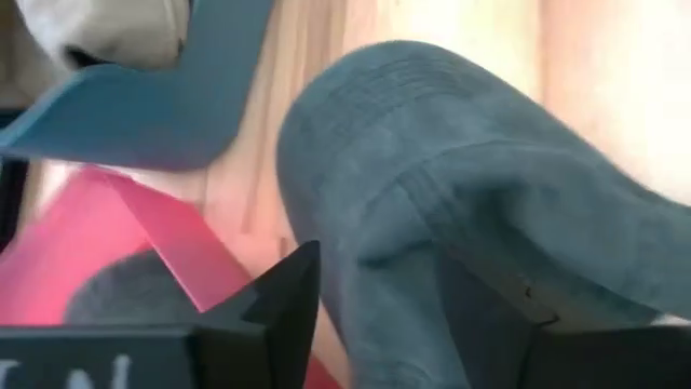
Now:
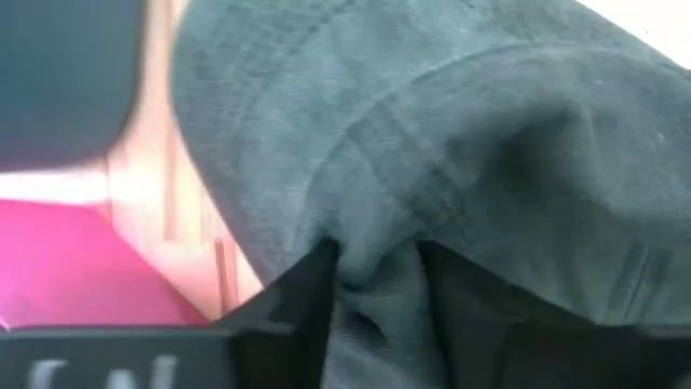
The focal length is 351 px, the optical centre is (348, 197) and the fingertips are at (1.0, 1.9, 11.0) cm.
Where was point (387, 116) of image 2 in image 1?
[422, 171]
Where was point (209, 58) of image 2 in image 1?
[312, 122]
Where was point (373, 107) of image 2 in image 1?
[414, 165]
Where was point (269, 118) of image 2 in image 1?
[345, 164]
